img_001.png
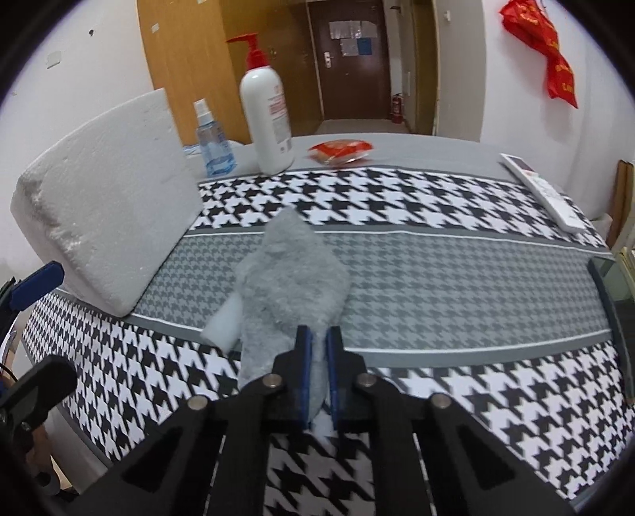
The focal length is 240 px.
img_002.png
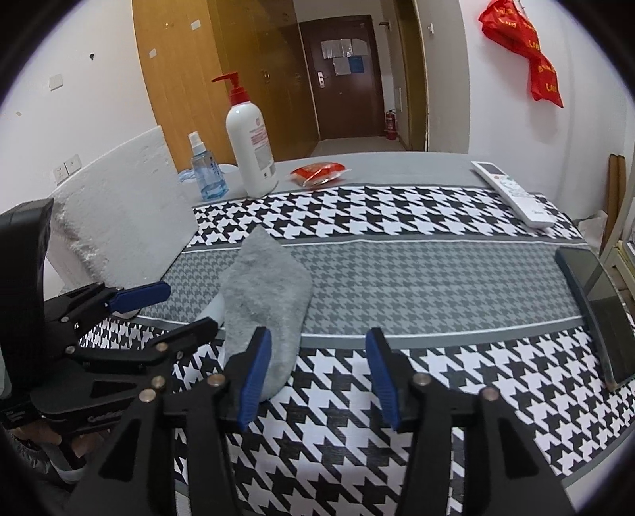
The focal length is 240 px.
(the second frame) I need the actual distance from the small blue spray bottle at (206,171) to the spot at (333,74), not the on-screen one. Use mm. 3584mm
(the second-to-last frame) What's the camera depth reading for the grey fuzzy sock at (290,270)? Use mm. 145mm
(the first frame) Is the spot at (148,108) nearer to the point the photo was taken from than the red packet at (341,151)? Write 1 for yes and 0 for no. 1
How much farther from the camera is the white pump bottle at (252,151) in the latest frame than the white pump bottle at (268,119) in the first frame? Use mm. 57mm
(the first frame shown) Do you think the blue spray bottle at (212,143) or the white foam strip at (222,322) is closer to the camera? the white foam strip
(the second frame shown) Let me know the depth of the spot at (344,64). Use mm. 2563mm
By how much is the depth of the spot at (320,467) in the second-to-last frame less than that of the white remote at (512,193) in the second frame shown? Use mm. 143mm
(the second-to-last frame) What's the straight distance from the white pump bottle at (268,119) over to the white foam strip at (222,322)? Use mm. 236mm
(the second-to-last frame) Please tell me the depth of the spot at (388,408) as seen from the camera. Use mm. 65mm
